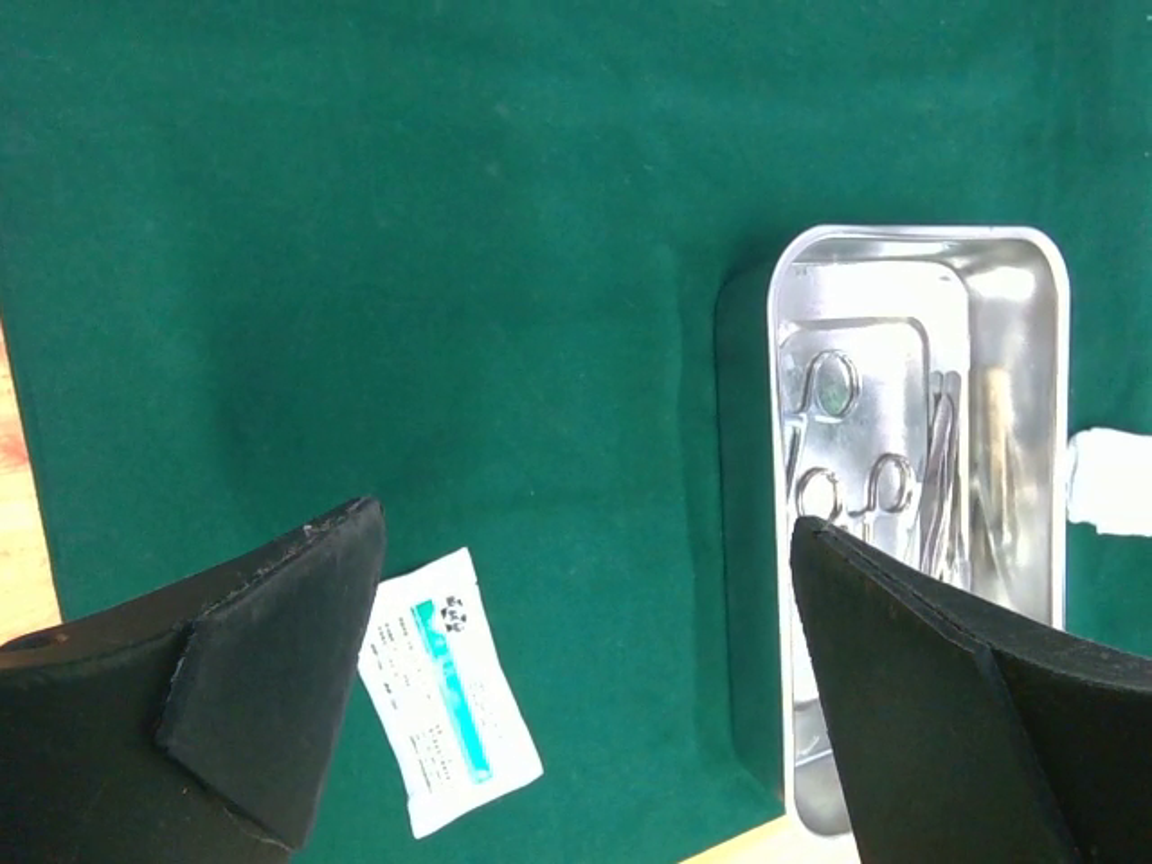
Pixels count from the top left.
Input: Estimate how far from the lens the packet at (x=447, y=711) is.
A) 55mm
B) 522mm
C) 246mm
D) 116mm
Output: C
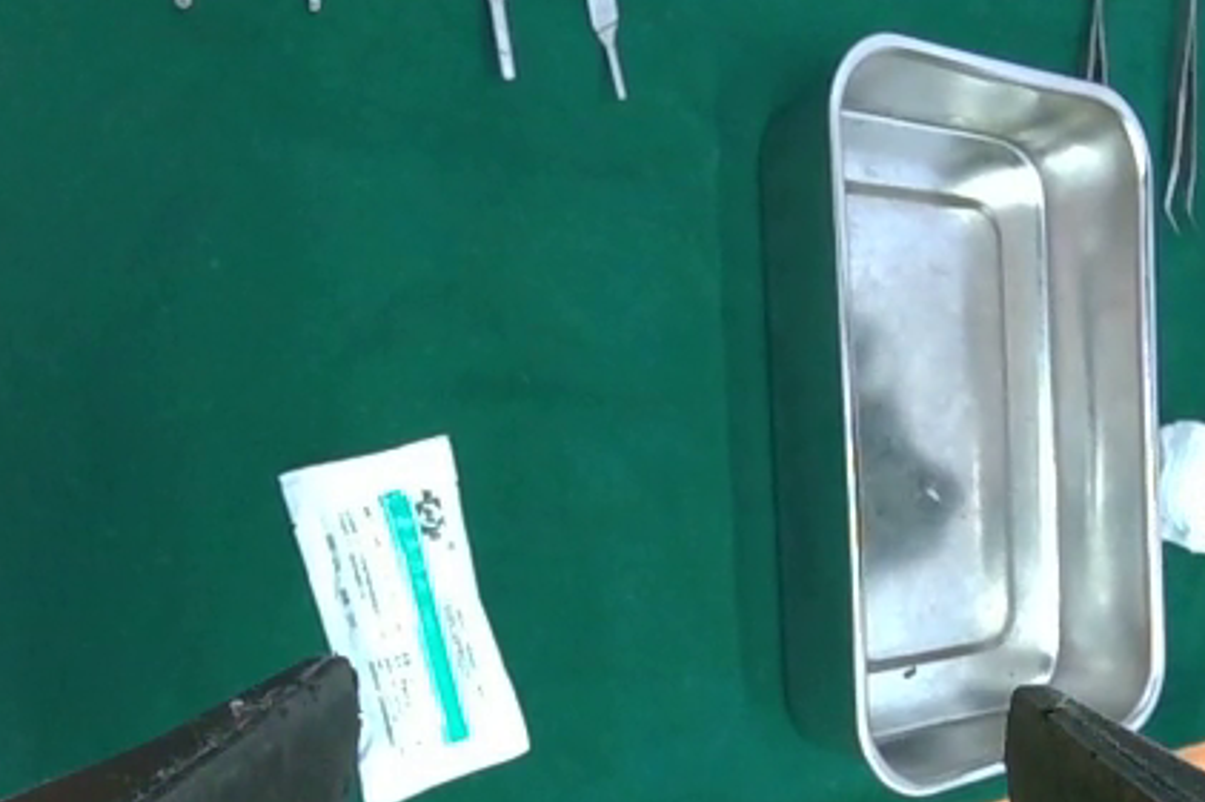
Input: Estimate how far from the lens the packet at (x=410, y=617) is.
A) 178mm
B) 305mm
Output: B
